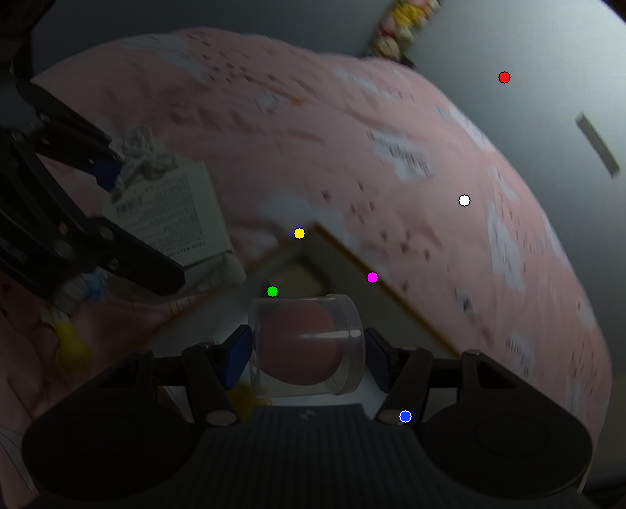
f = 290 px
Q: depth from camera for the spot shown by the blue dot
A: 0.056 m.
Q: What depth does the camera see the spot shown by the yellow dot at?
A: 0.299 m.
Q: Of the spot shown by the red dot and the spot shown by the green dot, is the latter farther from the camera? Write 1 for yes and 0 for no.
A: 0
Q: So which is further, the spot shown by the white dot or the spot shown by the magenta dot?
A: The spot shown by the white dot.
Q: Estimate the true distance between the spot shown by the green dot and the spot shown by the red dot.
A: 2.087 m.
